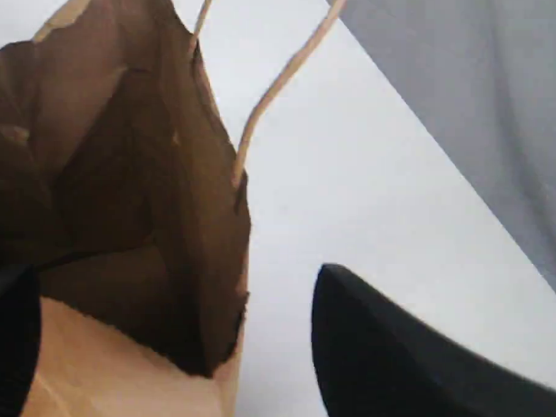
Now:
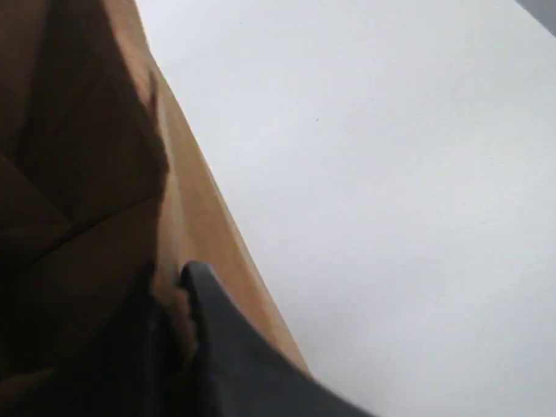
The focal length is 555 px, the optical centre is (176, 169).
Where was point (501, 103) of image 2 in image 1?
[423, 225]
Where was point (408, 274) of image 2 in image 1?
hidden
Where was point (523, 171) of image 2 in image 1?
[433, 280]
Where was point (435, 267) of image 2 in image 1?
hidden
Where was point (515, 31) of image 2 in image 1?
[440, 173]
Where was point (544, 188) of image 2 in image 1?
[447, 296]
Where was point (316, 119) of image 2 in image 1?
[280, 210]
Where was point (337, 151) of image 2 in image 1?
[292, 238]
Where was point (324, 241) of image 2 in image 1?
[273, 308]
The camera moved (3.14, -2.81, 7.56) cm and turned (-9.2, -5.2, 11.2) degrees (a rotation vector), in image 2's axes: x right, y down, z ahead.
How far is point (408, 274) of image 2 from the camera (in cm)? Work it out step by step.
Match in image 1: hidden, so can't triangulate
Depth ≈ 33.3 cm
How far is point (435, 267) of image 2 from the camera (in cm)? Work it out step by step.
Match in image 1: hidden, so can't triangulate
Depth ≈ 33.2 cm
